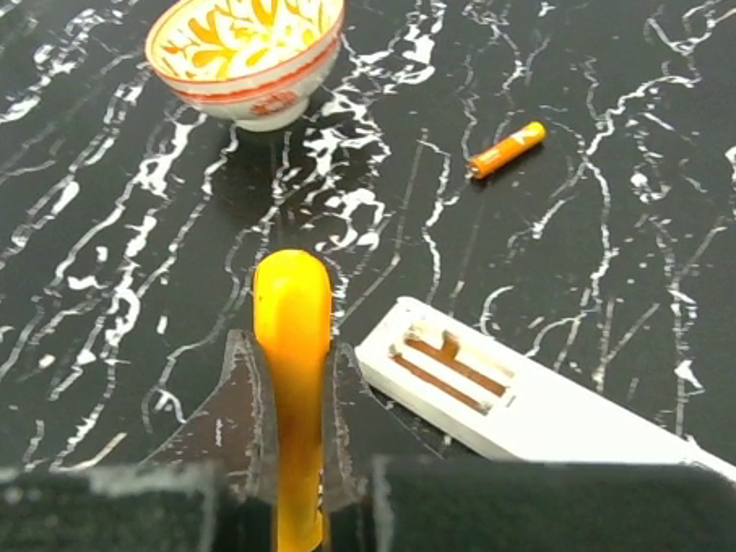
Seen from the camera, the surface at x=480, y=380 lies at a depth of 24.4 cm.
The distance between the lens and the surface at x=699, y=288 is 27.0 cm.
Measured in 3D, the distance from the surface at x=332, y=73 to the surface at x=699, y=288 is 25.0 cm.
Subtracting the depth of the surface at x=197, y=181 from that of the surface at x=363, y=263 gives -5.8 cm.
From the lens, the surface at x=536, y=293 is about 28.0 cm away.
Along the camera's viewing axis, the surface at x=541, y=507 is 3.8 cm out.
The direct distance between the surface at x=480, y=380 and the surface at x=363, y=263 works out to 8.8 cm.
